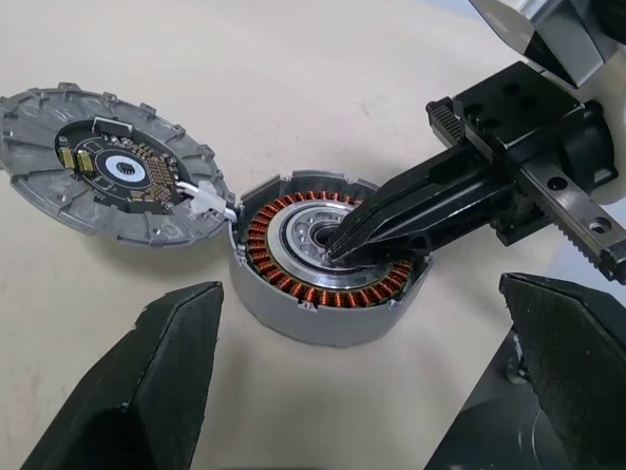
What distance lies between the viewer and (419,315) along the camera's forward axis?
0.20m

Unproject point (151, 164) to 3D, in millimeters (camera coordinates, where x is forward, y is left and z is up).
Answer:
(168, 65, 28)

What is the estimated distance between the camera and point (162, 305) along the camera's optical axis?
3.21 inches

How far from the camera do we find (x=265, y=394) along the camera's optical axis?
0.512 ft

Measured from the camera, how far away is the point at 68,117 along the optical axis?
0.15m

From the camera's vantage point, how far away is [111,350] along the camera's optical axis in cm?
7.1

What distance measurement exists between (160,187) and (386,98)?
0.25m

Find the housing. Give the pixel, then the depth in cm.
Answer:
[325, 265], 17.0 cm

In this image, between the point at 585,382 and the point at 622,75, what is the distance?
99mm

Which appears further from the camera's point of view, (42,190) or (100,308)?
(100,308)

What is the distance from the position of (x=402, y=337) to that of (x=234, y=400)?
78mm

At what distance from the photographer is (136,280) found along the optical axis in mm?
178

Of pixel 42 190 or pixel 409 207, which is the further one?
pixel 409 207

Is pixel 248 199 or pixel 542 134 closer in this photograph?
pixel 542 134

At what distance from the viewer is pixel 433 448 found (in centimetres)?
15.4

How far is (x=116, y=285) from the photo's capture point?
17.4 cm

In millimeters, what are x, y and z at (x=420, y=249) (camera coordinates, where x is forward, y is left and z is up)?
(168, -43, -6)

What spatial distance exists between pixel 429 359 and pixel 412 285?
3.5 cm
